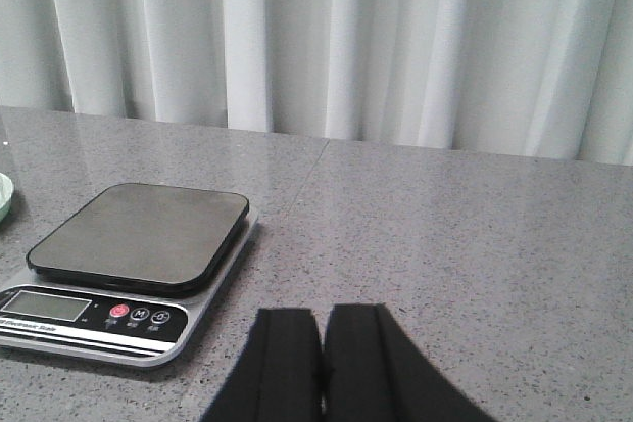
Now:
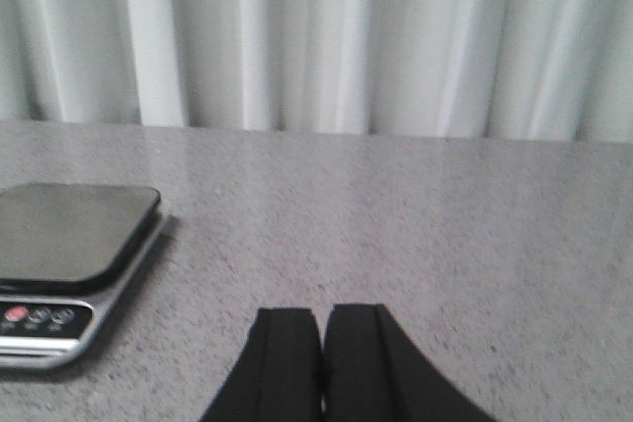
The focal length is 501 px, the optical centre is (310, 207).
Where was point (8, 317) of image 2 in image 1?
[112, 313]
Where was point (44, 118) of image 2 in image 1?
[139, 116]
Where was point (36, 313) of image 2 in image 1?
[136, 311]
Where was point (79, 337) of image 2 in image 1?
[174, 340]
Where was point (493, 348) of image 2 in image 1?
[586, 396]
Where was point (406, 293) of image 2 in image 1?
[492, 326]
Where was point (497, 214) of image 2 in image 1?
[591, 247]
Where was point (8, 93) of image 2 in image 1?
[108, 90]
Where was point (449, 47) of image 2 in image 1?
[546, 64]
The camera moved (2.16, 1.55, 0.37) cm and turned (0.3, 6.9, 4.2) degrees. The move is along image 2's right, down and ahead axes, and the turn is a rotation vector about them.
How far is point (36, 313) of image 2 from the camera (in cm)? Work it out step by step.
Same point in image 1: (136, 311)
Lens distortion: small
Corrected for the turn = (136, 311) rotated by (-0.3, -6.9, -4.2) degrees = (74, 334)
Shift in x = 74 - 36 = 38 px
Pixels from centre = 74 - 310 = -236 px
Depth = (focal length * move right - pixels from centre * move ahead) / shift = (501 * 2.16 - (-236) * 0.37) / 38 = (1082.16 - (-87.32)) / 38 = 1169.48 / 38 = 30.8 cm
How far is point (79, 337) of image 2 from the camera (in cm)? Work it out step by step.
Same point in image 1: (174, 340)
Lens distortion: small
Corrected for the turn = (174, 340) rotated by (-0.3, -6.9, -4.2) degrees = (117, 361)
Shift in x = 117 - 79 = 38 px
Pixels from centre = 117 - 310 = -193 px
Depth = (focal length * move right - pixels from centre * move ahead) / shift = (501 * 2.16 - (-193) * 0.37) / 38 = (1082.16 - (-71.41)) / 38 = 1153.57 / 38 = 30.4 cm
